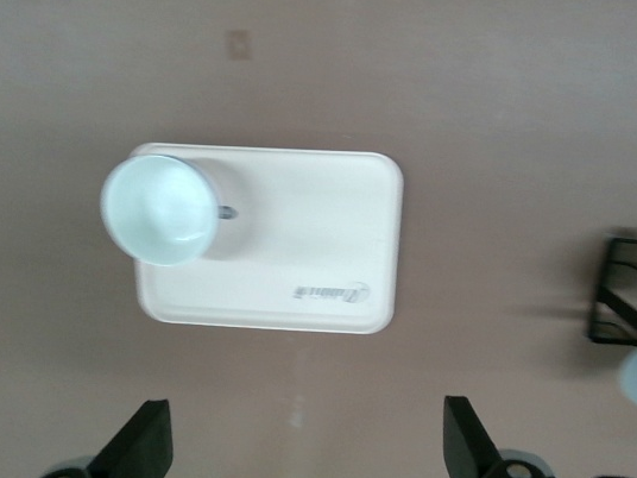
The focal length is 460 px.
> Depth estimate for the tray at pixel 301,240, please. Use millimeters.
549 millimeters
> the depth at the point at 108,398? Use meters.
0.637 meters
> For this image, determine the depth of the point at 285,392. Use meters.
0.612 meters
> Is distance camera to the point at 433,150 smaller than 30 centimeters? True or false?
false
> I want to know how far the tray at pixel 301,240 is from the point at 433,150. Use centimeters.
18.4 centimeters
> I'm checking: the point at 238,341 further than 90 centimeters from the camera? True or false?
false
